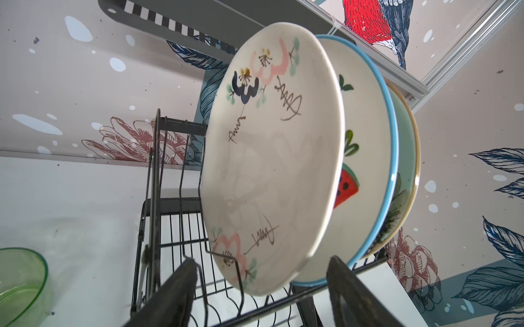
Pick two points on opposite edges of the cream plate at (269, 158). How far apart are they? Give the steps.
Physical size ≈ 16.8 cm
Edges: (256, 295), (289, 23)
Size in the image = √((289 - 256)² + (295 - 23)²) = 274 px
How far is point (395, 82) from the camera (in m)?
0.51
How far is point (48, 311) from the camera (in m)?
0.24
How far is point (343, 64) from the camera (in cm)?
12.9
